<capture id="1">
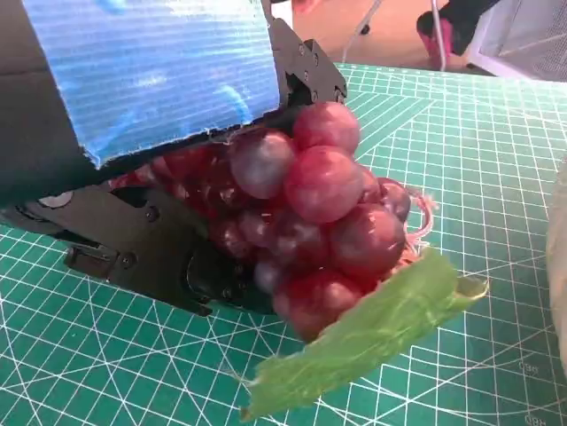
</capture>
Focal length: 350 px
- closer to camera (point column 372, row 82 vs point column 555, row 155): point column 555, row 155
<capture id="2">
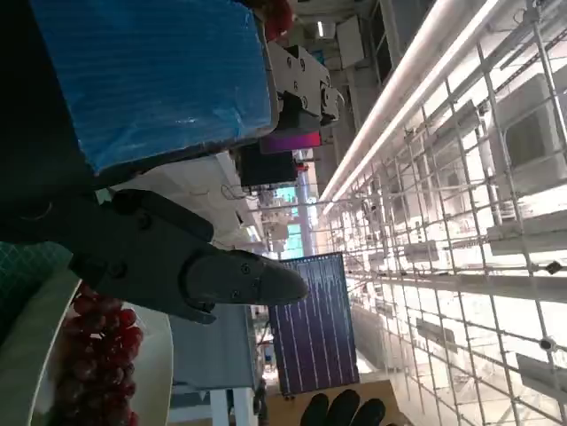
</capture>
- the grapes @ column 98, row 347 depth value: 0.302 m
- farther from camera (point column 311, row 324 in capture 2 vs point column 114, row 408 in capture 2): point column 311, row 324 in capture 2
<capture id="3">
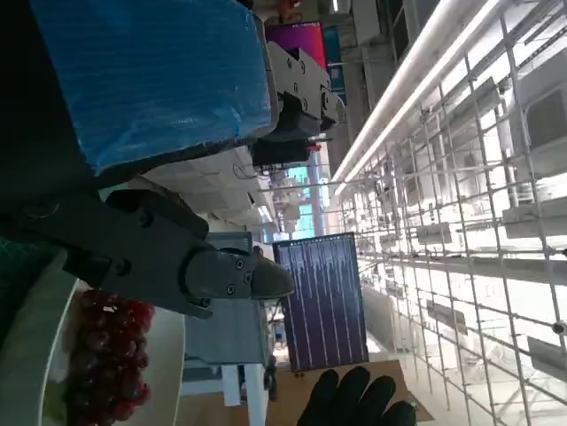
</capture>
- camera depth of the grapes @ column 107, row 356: 0.291 m
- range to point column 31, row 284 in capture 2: 0.273 m
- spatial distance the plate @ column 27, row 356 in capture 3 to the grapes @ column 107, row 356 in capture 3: 0.095 m
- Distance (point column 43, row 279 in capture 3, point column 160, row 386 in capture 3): 0.214 m
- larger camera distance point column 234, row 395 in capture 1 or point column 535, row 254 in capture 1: point column 535, row 254 in capture 1
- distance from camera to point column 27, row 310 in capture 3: 0.230 m
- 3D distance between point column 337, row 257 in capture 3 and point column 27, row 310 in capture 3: 1.276 m
